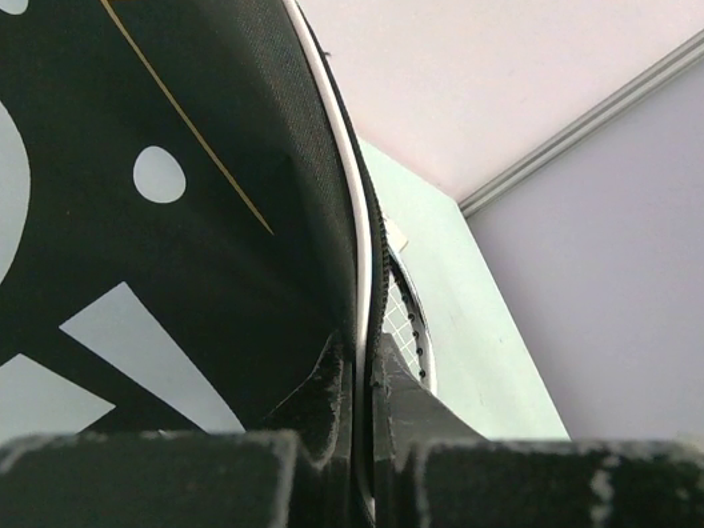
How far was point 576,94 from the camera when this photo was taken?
0.87 m

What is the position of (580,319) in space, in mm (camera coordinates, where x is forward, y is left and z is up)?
(859, -390, -93)

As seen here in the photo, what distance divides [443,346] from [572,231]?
1.438 feet

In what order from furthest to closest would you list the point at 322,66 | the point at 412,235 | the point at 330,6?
the point at 412,235
the point at 330,6
the point at 322,66

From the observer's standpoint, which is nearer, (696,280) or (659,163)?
(696,280)

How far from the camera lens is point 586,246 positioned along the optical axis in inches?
34.83

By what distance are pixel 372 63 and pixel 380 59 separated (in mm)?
12

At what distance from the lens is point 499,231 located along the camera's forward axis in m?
1.00

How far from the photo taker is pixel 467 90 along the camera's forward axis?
2.600 ft

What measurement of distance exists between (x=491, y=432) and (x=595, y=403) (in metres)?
0.33

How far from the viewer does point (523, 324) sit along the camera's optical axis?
0.92 m

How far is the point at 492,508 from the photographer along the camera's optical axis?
0.098ft

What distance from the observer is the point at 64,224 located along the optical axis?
0.20 m

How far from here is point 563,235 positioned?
0.92 m

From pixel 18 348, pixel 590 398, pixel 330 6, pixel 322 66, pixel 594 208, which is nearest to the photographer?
pixel 322 66

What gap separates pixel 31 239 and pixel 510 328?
0.76m

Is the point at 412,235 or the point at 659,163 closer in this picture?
the point at 412,235

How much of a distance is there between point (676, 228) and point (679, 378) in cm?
23.6

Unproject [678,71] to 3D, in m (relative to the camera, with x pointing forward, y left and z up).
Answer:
(0.847, -0.547, 0.324)

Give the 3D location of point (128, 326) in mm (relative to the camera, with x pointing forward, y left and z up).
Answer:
(197, 85, -23)

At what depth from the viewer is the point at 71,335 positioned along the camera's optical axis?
197mm

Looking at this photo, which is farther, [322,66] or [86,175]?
[86,175]

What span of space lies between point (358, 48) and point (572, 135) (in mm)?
469
